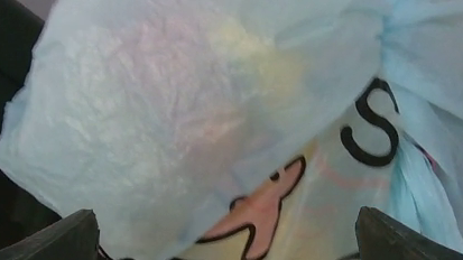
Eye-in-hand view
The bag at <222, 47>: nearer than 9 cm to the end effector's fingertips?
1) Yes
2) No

1) Yes

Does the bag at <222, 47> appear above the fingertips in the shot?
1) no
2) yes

2) yes

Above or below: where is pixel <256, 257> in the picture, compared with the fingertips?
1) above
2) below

2) below

